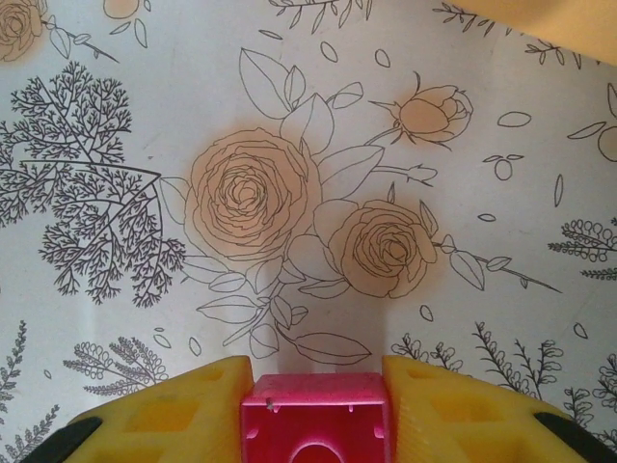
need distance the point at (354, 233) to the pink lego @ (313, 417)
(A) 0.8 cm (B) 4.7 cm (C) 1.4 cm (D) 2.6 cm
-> B
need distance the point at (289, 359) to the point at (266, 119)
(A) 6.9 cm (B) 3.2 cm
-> A
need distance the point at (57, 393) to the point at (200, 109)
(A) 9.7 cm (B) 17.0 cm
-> A
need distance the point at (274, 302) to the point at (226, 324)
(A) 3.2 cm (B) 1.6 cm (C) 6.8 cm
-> B
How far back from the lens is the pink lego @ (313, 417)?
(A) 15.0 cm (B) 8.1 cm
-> B
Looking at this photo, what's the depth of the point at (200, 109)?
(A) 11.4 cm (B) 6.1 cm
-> A
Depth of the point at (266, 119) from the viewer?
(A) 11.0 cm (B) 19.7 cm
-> A
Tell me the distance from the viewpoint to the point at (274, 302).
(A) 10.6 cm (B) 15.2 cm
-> A
